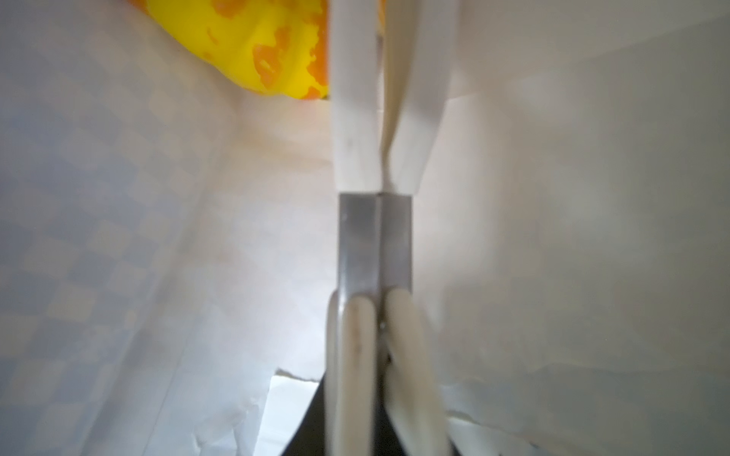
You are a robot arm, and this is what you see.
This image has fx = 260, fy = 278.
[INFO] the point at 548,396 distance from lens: 151 millimeters
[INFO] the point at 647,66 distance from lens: 132 millimeters
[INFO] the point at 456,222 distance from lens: 166 millimeters
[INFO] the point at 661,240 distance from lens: 132 millimeters
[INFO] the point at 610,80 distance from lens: 138 millimeters
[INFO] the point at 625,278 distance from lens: 138 millimeters
